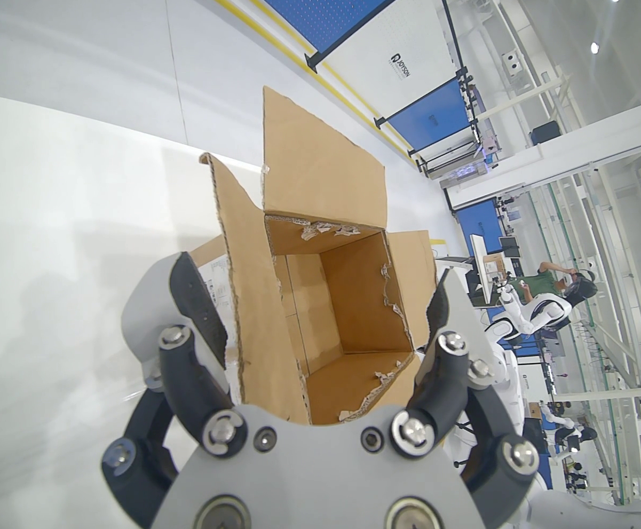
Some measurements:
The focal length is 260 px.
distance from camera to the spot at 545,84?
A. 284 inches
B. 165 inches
B. 165 inches

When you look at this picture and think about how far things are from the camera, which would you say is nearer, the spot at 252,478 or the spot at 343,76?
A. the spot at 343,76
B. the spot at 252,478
B. the spot at 252,478

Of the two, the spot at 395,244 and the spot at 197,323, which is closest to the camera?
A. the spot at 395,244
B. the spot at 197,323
B. the spot at 197,323

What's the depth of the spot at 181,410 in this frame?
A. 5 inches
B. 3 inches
B. 3 inches

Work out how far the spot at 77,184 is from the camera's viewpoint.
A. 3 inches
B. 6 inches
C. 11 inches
C. 11 inches

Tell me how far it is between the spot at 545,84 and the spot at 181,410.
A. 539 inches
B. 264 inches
B. 264 inches

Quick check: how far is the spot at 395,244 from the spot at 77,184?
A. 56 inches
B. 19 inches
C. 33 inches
B. 19 inches

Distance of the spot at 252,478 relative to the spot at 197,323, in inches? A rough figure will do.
2 inches

